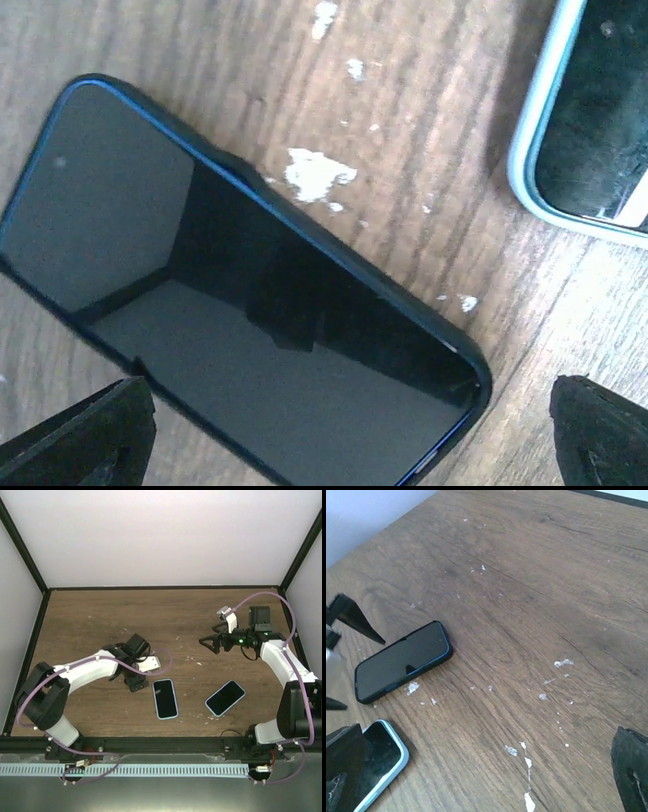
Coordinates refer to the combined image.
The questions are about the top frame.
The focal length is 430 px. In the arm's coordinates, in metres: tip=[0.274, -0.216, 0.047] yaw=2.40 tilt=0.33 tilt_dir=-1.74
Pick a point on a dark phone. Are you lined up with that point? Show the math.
Dark phone: pixel (245, 310)
Spot straight below the gripper: (367, 355)
Offset right in the image ≈ -0.036 m
Offset up in the image ≈ 0.012 m
Image right, in the arm's axes = (cos(yaw), sin(yaw)) = (cos(2.40), sin(2.40)) = (-0.737, 0.675)
Image up, in the arm's axes = (-sin(yaw), cos(yaw)) = (-0.675, -0.737)
Move = offset right × image right + offset up × image up = -0.036 × (-0.737, 0.675) + 0.012 × (-0.675, -0.737) = (0.018, -0.033) m
New position = tip + move = (0.274, -0.216) + (0.018, -0.033) = (0.292, -0.249) m
Distance to move = √(0.018² + (-0.033)²) = 0.038 m
Lined up (within 0.02 m)? 0.038 ≥ 0.02, so no
